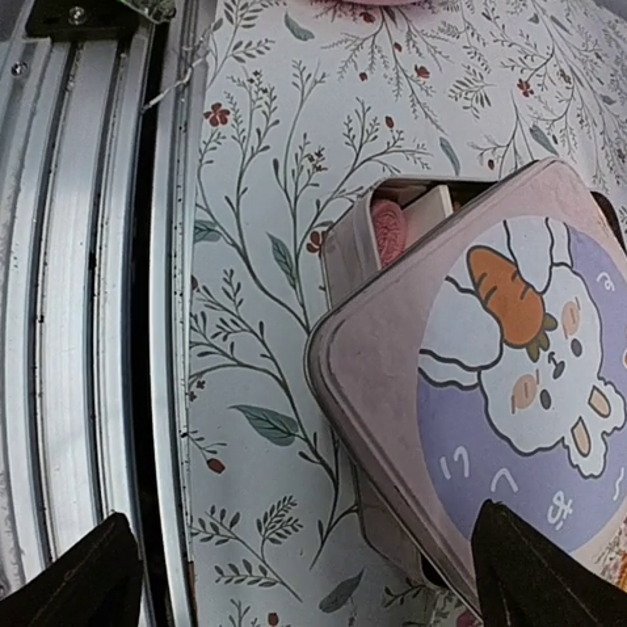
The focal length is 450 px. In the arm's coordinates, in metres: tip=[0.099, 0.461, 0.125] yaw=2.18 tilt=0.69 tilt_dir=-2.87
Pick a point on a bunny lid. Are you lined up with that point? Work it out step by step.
Bunny lid: pixel (510, 353)
Where the gripper would land if it went straight down: (245, 470)
Offset right in the picture ≈ 0.100 m
Offset up in the picture ≈ 0.047 m
Picture right, in the arm's axes = (cos(yaw), sin(yaw)) = (cos(2.18), sin(2.18)) = (-0.572, 0.820)
Picture up, in the arm's axes = (-sin(yaw), cos(yaw)) = (-0.820, -0.572)
Move = offset right × picture right + offset up × picture up = 0.100 × (-0.572, 0.820) + 0.047 × (-0.820, -0.572) = (-0.096, 0.055) m
Target = tip + move = (0.099, 0.461) + (-0.096, 0.055) = (0.003, 0.516) m
Length of the move = √((-0.096)² + 0.055²) = 0.111 m
Lined up (within 0.02 m)? 0.111 ≥ 0.02, so no
